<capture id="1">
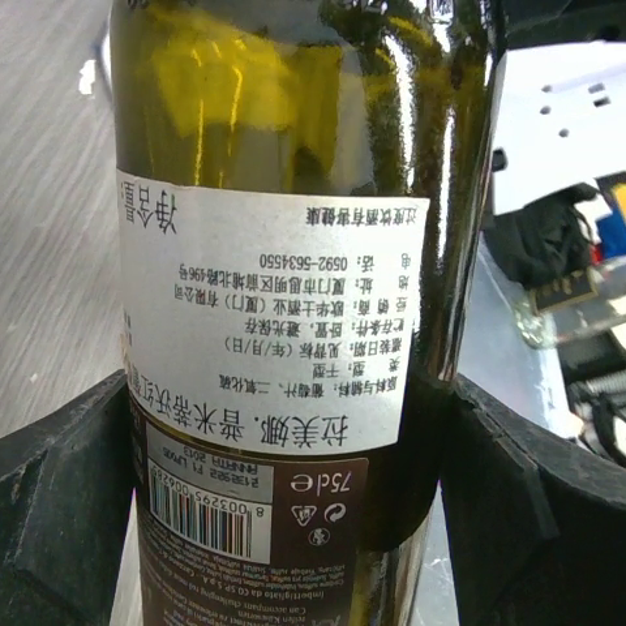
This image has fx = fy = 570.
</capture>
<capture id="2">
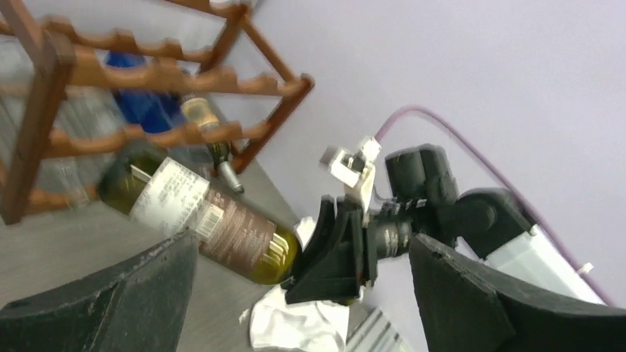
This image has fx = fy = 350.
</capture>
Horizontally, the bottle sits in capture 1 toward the right.
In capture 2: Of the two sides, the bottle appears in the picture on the left.
